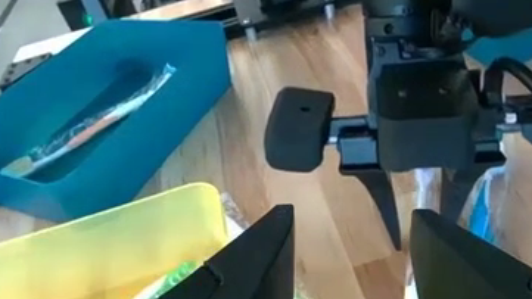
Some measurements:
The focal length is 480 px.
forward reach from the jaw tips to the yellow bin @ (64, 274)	19.5 cm
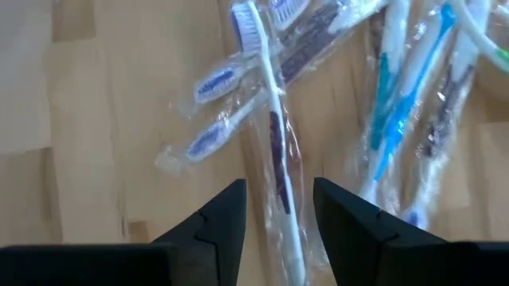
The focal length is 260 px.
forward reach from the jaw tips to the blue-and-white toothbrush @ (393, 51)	7.3 cm
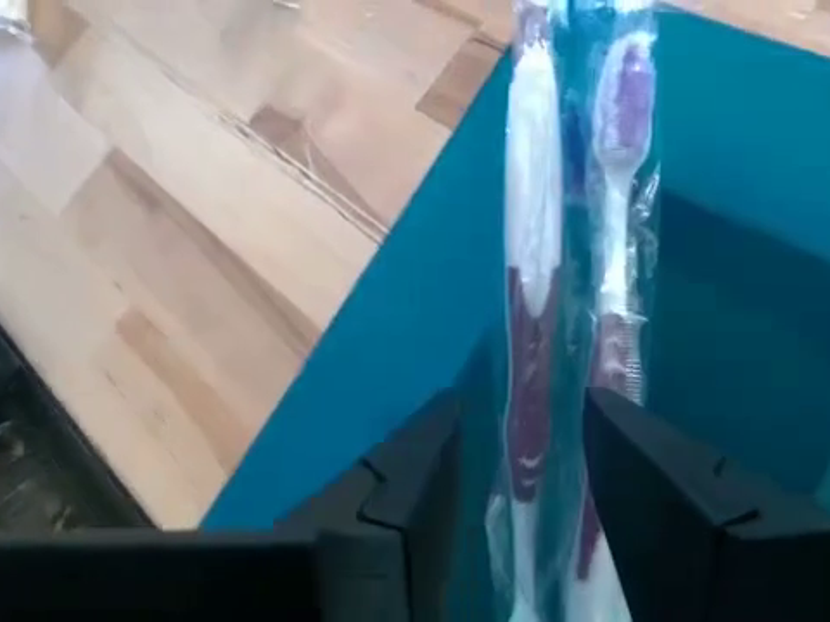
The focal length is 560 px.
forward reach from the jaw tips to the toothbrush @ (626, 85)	3.0 cm
